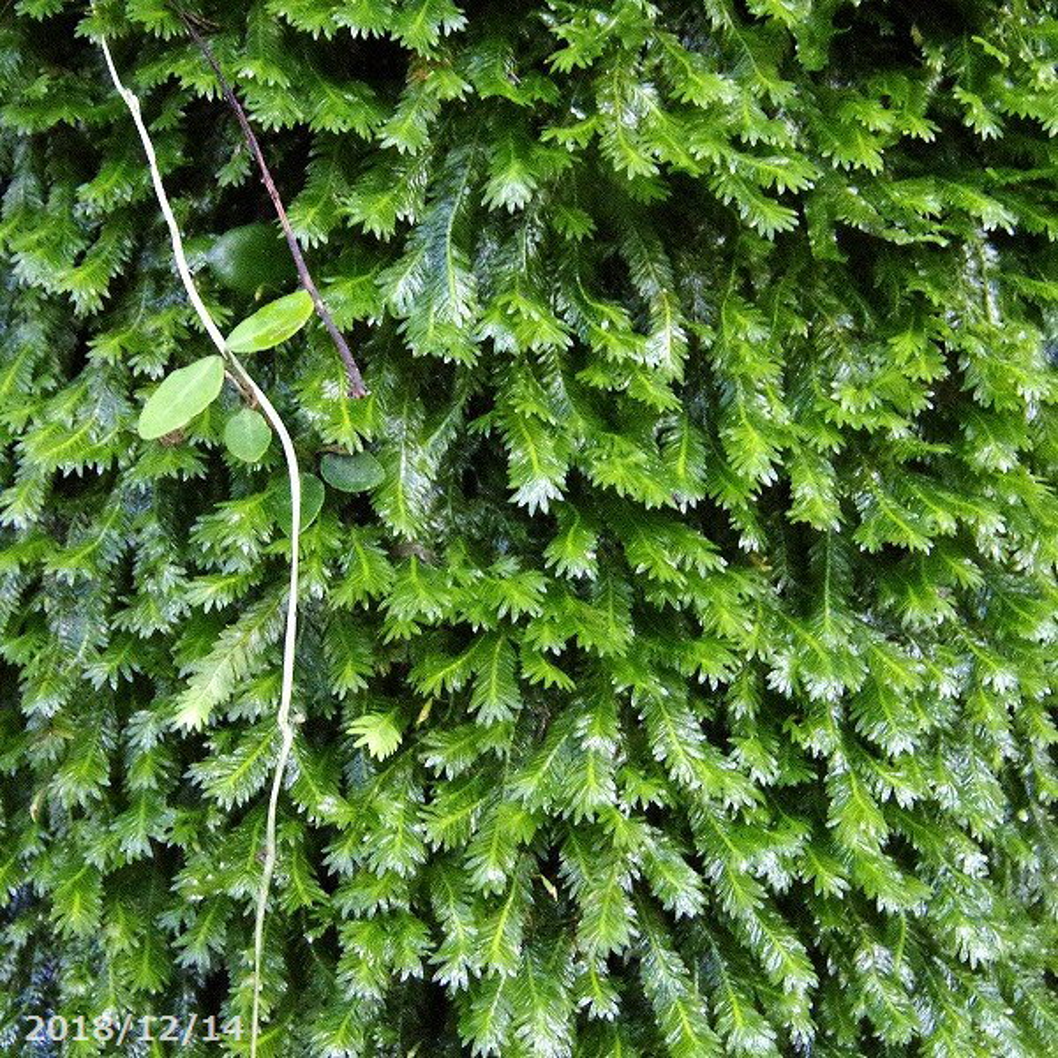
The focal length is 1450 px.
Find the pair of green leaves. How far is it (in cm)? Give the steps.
Pixel: (210, 376)
Opposite edges: (145, 439), (309, 297)
Size in the image = √((309 - 145)² + (439 - 297)²) = 217 px
Actual size ≈ 2.4 cm
Depth = focal length · actual size / size in the image = 1450 · 2.4 / 217 = 16.0 cm
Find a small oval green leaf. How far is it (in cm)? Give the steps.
Pixel: (253, 260)
Opposite edges: (208, 253), (293, 265)
Size in the image = √((293 - 208)² + (265 - 253)²) = 86 px
Actual size ≈ 1.0 cm
Depth = focal length · actual size / size in the image = 1450 · 1.0 / 86 = 16.9 cm
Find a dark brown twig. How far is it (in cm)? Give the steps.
Pixel: (281, 212)
Opposite edges: (182, 11), (362, 395)
Size in the image = √((362 - 182)² + (395 - 11)²) = 424 px
Actual size ≈ 4.9 cm
Depth = focal length · actual size / size in the image = 1450 · 4.9 / 424 = 16.8 cm
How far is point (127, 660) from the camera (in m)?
0.178
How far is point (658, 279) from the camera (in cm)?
17.3
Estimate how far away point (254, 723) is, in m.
0.173
